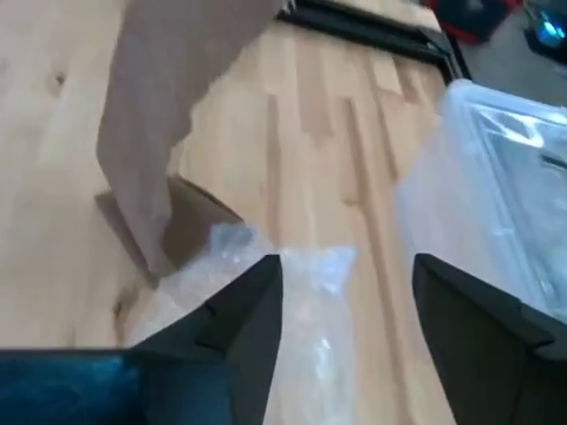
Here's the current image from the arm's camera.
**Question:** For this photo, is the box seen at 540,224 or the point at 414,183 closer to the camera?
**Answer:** the box seen at 540,224

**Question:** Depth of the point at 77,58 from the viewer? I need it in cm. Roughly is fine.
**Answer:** 44 centimetres

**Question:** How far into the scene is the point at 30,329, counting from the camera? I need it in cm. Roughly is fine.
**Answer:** 30 centimetres

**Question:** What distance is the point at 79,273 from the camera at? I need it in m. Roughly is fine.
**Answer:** 0.33 metres

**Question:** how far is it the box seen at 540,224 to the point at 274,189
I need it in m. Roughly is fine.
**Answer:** 0.26 metres

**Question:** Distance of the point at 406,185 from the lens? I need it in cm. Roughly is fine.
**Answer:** 45 centimetres

